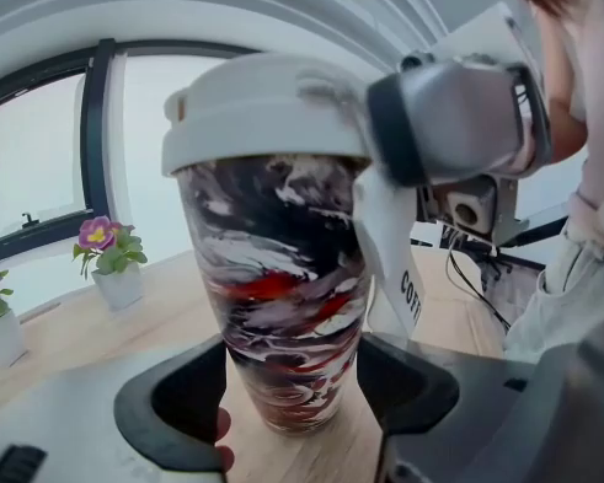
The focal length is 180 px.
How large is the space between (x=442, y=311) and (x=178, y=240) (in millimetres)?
1050

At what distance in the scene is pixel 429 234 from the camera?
88.4 cm

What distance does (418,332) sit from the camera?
188mm

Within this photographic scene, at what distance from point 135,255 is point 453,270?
584mm

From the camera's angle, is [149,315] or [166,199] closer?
[149,315]

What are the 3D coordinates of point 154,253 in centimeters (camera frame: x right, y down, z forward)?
(-75.1, 5.9, 78.4)

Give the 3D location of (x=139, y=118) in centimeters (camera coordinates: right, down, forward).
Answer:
(-75.7, -60.0, 60.4)

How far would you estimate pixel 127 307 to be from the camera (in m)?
0.221

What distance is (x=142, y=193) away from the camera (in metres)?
0.698

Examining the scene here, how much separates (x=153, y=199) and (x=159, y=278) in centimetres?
64.7

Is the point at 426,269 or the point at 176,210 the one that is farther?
the point at 176,210

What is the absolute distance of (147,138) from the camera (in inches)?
25.63

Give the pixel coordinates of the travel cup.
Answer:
(283,293)

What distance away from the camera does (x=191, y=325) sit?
20.3cm

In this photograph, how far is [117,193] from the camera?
0.625m

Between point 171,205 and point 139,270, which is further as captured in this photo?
point 171,205

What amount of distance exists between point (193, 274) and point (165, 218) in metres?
0.656

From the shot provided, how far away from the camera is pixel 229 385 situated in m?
0.130
